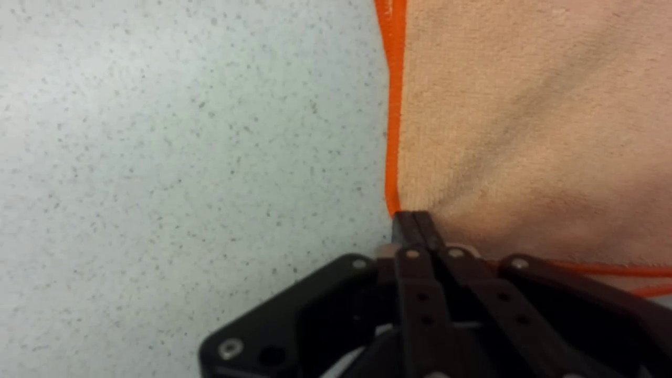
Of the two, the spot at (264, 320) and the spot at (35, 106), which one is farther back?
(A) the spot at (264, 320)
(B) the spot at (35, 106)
(B) the spot at (35, 106)
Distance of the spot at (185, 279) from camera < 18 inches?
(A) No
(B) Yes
(B) Yes
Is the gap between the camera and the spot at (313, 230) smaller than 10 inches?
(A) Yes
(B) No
(A) Yes
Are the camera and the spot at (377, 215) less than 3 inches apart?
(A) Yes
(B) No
(B) No
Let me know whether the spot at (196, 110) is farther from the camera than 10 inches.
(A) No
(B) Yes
(A) No
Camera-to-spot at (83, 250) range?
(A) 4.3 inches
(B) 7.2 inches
(B) 7.2 inches
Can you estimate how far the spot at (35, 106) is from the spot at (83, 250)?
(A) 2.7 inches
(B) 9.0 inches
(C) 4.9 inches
(A) 2.7 inches
